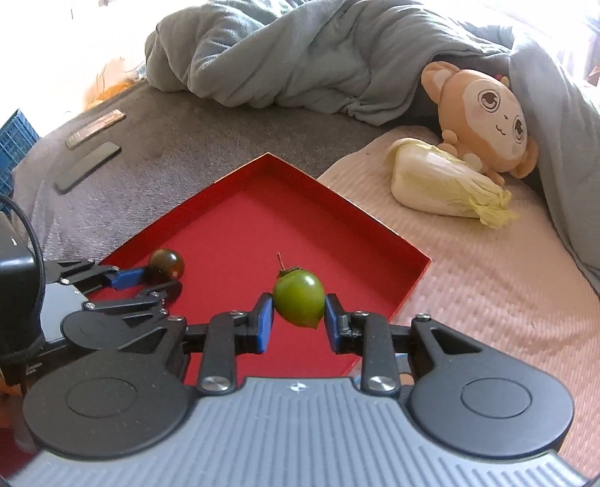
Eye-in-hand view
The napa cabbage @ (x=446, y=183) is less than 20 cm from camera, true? No
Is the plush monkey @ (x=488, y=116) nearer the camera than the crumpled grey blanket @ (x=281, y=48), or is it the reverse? plush monkey
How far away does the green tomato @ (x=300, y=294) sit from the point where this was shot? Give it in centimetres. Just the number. 13.4
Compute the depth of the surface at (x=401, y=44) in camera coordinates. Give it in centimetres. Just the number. 37.3
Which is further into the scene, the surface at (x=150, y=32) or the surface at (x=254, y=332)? surface at (x=150, y=32)
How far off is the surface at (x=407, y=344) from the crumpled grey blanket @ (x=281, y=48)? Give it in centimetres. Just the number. 47.1
